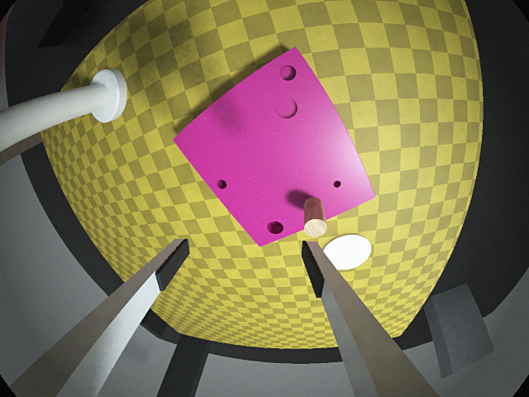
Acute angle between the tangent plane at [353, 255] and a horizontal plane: 0 degrees
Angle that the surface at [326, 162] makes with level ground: 0 degrees
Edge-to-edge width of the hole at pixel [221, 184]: 1.3 cm
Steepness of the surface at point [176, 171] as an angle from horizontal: 0 degrees
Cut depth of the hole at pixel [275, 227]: 1.9 cm
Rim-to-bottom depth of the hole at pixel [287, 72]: 1.1 cm
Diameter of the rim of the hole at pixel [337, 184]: 0.9 cm
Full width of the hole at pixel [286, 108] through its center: 2.2 cm
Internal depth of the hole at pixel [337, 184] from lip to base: 1.0 cm
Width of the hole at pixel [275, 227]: 2.2 cm
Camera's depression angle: 58 degrees
